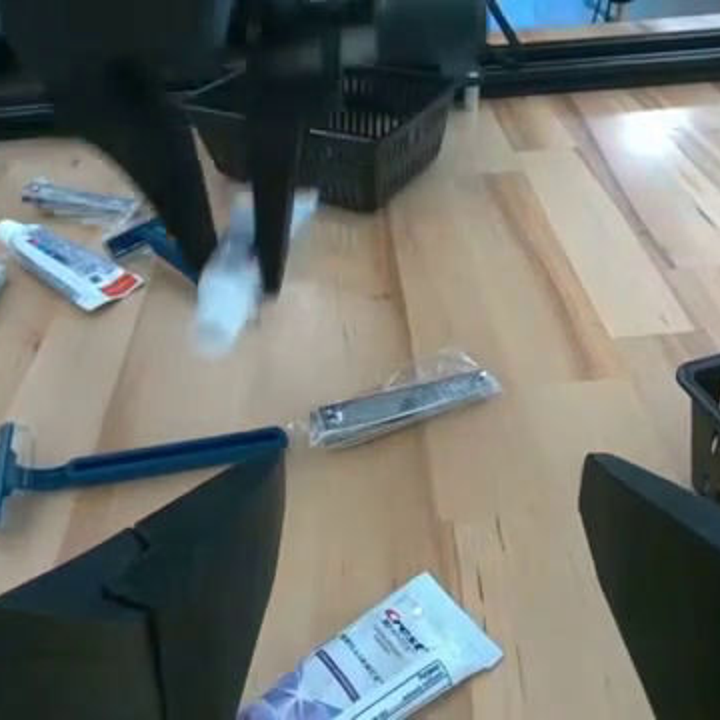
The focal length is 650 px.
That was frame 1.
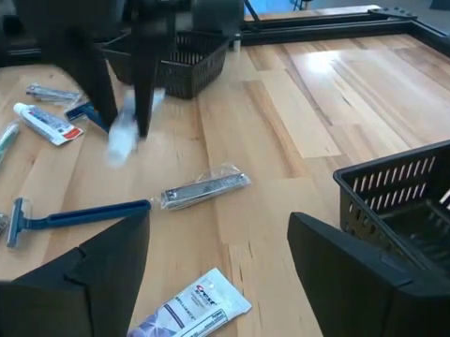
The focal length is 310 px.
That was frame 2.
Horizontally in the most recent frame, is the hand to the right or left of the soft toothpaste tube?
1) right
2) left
1
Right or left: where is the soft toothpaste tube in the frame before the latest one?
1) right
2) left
2
